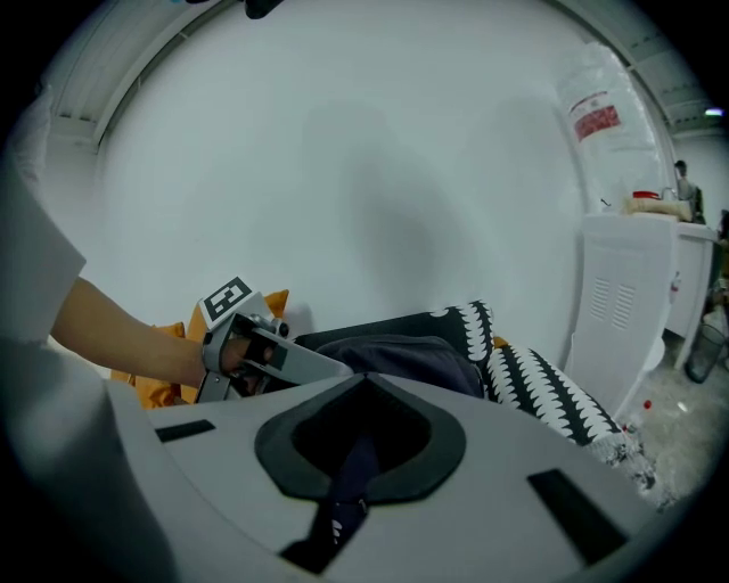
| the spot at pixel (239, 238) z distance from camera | 42.1 centimetres |
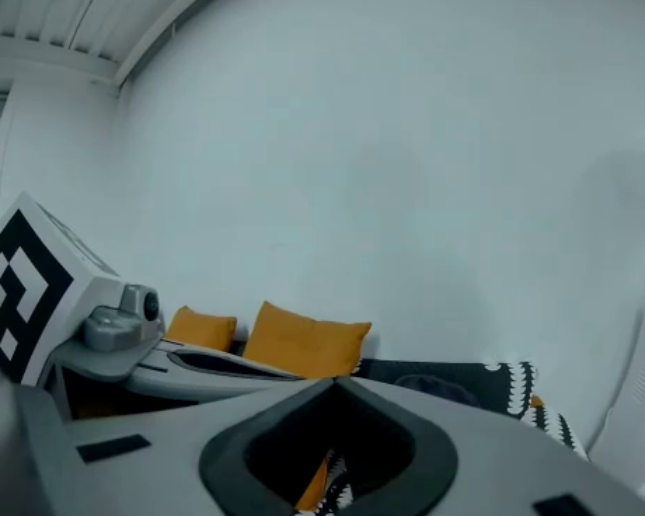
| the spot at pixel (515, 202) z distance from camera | 42.1 centimetres |
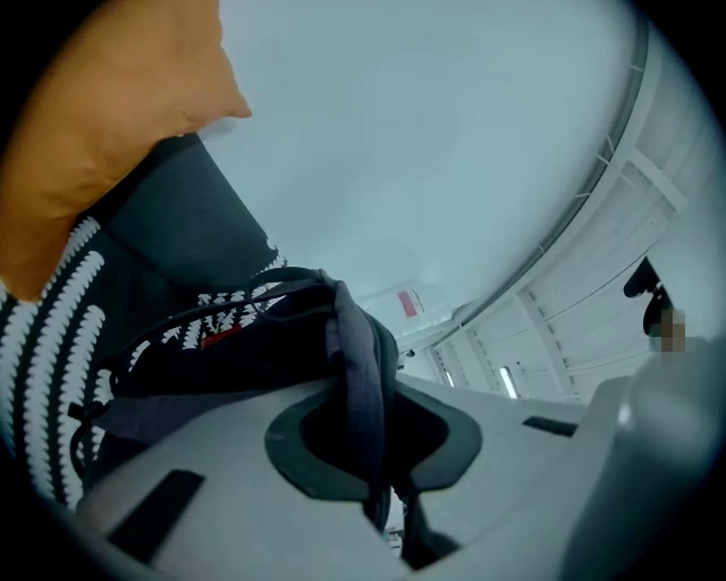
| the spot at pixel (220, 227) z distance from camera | 38.0 centimetres |
